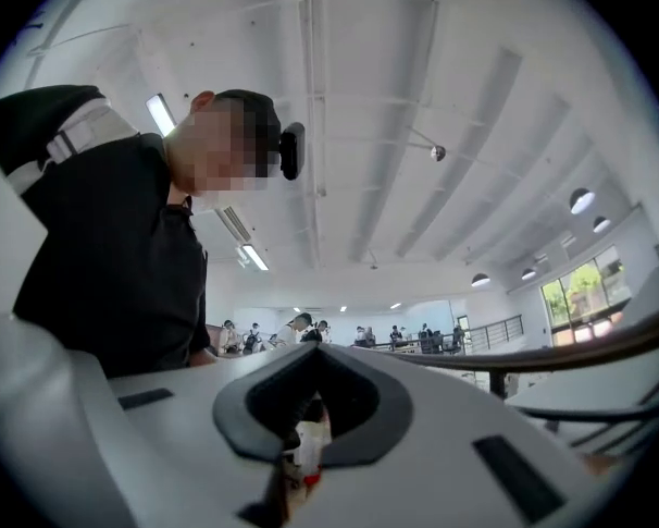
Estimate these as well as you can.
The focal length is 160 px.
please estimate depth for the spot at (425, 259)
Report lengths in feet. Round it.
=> 19
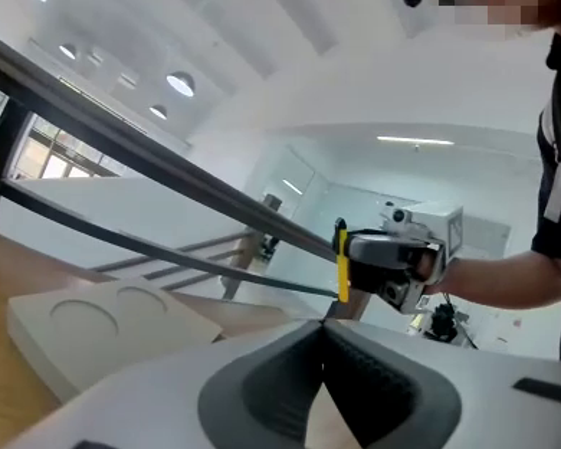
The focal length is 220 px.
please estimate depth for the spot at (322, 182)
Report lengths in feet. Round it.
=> 16
